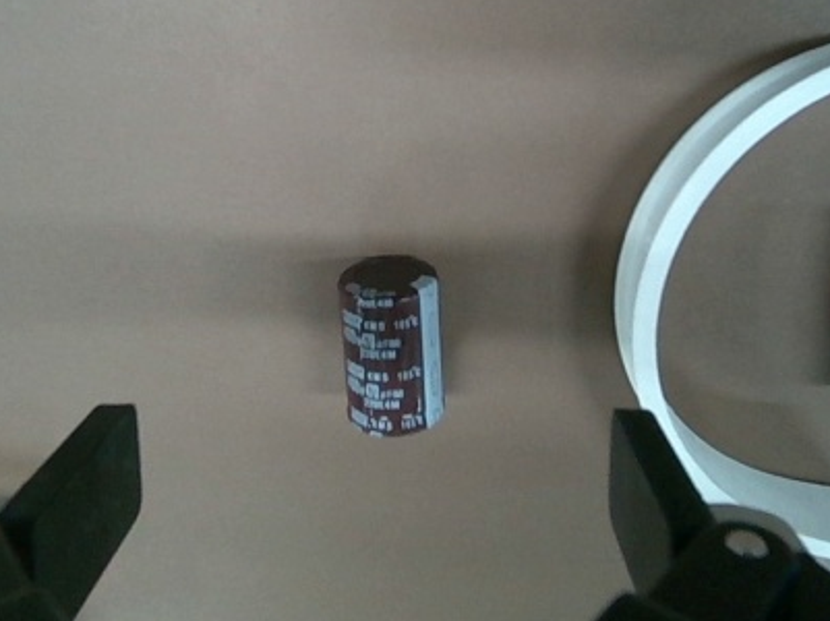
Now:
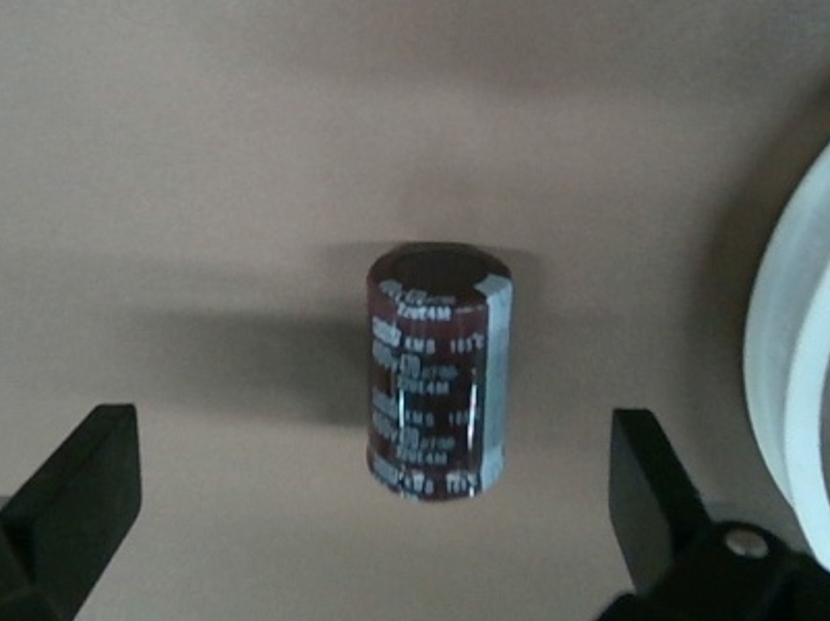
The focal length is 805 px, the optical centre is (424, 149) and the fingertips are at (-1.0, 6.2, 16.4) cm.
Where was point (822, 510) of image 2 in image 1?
[678, 431]
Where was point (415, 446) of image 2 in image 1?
[376, 397]
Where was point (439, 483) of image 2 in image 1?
[396, 422]
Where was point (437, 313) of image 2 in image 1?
[384, 303]
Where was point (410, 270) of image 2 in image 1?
[366, 275]
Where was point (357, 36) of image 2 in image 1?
[322, 115]
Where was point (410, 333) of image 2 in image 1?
[367, 318]
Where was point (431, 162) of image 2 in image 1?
[379, 199]
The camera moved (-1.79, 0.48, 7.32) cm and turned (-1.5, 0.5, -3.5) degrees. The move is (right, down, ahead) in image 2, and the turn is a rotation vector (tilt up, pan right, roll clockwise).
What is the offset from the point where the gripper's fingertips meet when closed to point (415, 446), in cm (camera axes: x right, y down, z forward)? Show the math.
Same point in image 1: (376, 397)
Lens distortion: small
With the camera's turn undone = (376, 397) rotated by (1.5, -0.5, 3.5) degrees = (355, 371)
Parallax in y = 371 - 446 = -75 px
Pixels from centre = 371 - 149 = 222 px
Depth = (focal length × move down - pixels from centre × move ahead) / parallax = (805 × 0.48 - 222 × 7.32) / (-75) = (386.4 - 1625.04) / (-75) = -1238.64 / (-75) = 16.5 cm
Right of the camera = (x - centre x) × depth / focal length = (415 - 424) × 16.5 / 805 = -0.2 cm
Down from the camera = (y - centre y) × depth / focal length = (446 - 149) × 16.5 / 805 = 6.1 cm
From the fingertips = (right, down, depth) - fingertips = (-0.2, 6.1, 16.5) - (-1.0, 6.2, 16.4) = (0.8, -0.1, 0.1) cm
If I closed now, would that point be between the fingertips? yes
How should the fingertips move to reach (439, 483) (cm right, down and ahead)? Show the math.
Same point in image 1: (396, 422)
Lens distortion: small
With the camera's turn undone = (396, 422) rotated by (1.5, -0.5, 3.5) degrees = (373, 396)
Parallax in y = 396 - 483 = -87 px
Pixels from centre = 396 - 149 = 247 px
Depth = (focal length × move down - pixels from centre × move ahead) / parallax = (805 × 0.48 - 247 × 7.32) / (-87) = (386.4 - 1808.04) / (-87) = -1421.64 / (-87) = 16.3 cm
Right of the camera = (x - centre x) × depth / focal length = (439 - 424) × 16.3 / 805 = 0.3 cm
Down from the camera = (y - centre y) × depth / focal length = (483 - 149) × 16.3 / 805 = 6.8 cm
From the fingertips = (right, down, depth) - fingertips = (0.3, 6.8, 16.3) - (-1.0, 6.2, 16.4) = (1.3, 0.6, -0.1) cm
If I closed now, would that point be between the fingertips? yes
